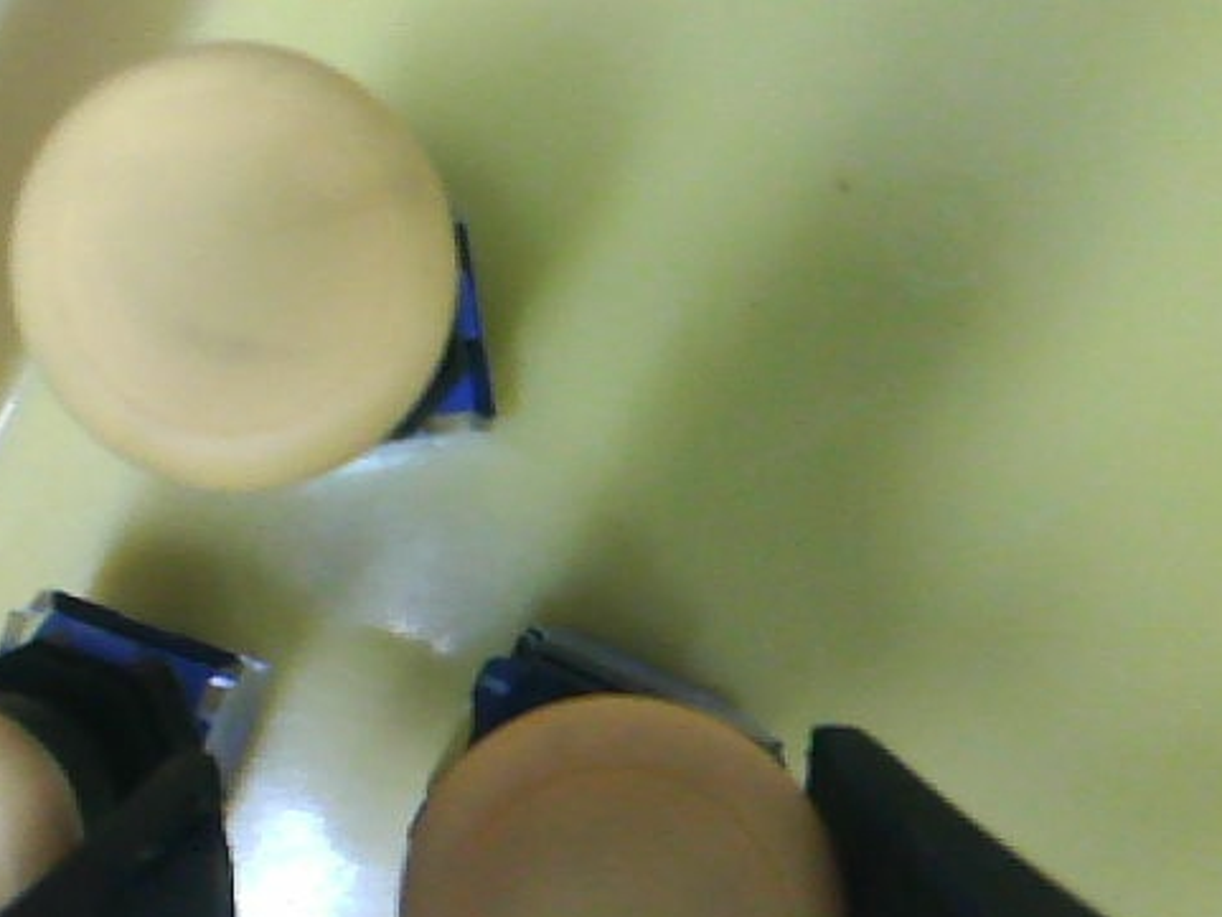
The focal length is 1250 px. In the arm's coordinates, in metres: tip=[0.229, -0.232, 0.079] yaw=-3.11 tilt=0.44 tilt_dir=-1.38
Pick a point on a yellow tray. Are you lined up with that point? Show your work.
Yellow tray: pixel (898, 240)
Spot straight below the gripper: (534, 839)
Offset right in the image ≈ 0.049 m
Offset up in the image ≈ 0.072 m
Image right, in the arm's axes = (cos(yaw), sin(yaw)) = (cos(-3.11), sin(-3.11)) = (-1.000, -0.032)
Image up, in the arm's axes = (-sin(yaw), cos(yaw)) = (0.032, -1.000)
Move = offset right * image right + offset up * image up = 0.049 * (-1.000, -0.032) + 0.072 * (0.032, -1.000) = (-0.047, -0.074) m
Target = tip + move = (0.229, -0.232) + (-0.047, -0.074) = (0.182, -0.306) m
Length of the move = sqrt((-0.047)^2 + (-0.074)^2) = 0.088 m
Lined up (within 0.02 m)? 0.088 >= 0.02, so no
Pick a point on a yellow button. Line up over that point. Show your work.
Yellow button: pixel (232, 257)
Spot straight below the gripper: (534, 839)
Offset right in the image ≈ -0.023 m
Offset up in the image ≈ 0.052 m
Image right, in the arm's axes = (cos(yaw), sin(yaw)) = (cos(-3.11), sin(-3.11)) = (-1.000, -0.032)
Image up, in the arm's axes = (-sin(yaw), cos(yaw)) = (0.032, -1.000)
Move = offset right * image right + offset up * image up = -0.023 * (-1.000, -0.032) + 0.052 * (0.032, -1.000) = (0.025, -0.051) m
Target = tip + move = (0.229, -0.232) + (0.025, -0.051) = (0.254, -0.283) m
Length of the move = sqrt(0.025^2 + (-0.051)^2) = 0.057 m
Lined up to begin with (within 0.02 m)? 0.057 >= 0.02, so no
